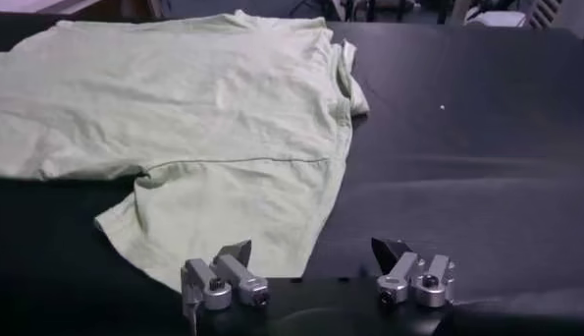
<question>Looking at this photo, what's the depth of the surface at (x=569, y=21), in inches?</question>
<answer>37.6 in</answer>
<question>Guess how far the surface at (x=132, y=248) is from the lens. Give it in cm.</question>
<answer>24.9 cm</answer>
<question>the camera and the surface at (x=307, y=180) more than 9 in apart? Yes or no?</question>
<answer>Yes</answer>
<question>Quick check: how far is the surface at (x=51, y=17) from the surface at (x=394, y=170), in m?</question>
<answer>0.764 m</answer>
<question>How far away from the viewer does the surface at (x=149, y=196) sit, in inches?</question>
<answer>11.1 in</answer>
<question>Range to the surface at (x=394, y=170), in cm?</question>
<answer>31.8 cm</answer>
